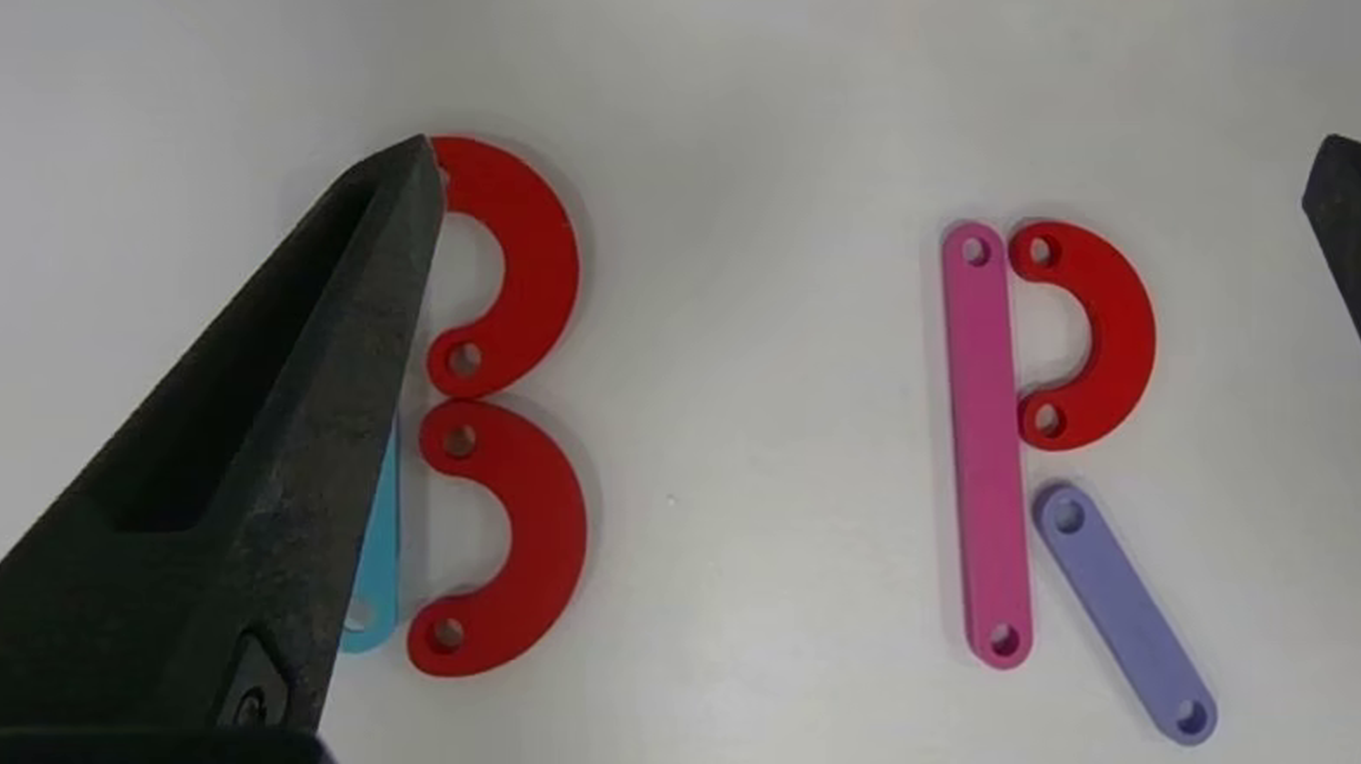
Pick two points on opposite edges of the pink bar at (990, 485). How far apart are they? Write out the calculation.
True size: about 13.2 cm
Endpoints: (973, 222), (1002, 668)
Size in pixels = sqrt((1002 - 973)^2 + (668 - 222)^2) = 447 px
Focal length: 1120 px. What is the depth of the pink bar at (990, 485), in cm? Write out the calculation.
Distance from the camera = focal length * true size / size in pixels = 1120 * 13.2 / 447 = 33.1 cm
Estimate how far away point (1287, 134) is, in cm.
36.8
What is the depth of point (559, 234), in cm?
31.7
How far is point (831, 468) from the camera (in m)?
0.327
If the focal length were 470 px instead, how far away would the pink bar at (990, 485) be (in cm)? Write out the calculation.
Distance from the camera = focal length * true size / size in pixels = 470 * 13.2 / 447 = 13.9 cm
